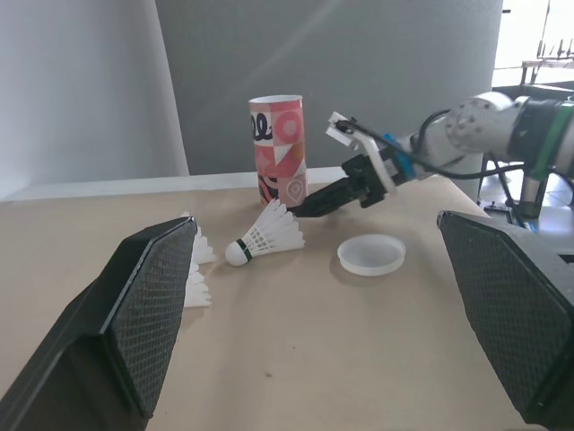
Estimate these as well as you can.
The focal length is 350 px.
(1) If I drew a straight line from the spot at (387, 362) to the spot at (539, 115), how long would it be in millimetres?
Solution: That's roughly 251 mm.
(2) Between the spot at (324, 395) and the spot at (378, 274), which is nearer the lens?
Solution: The spot at (324, 395) is closer to the camera.
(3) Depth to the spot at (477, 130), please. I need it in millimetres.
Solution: The camera is 335 mm from the spot at (477, 130).
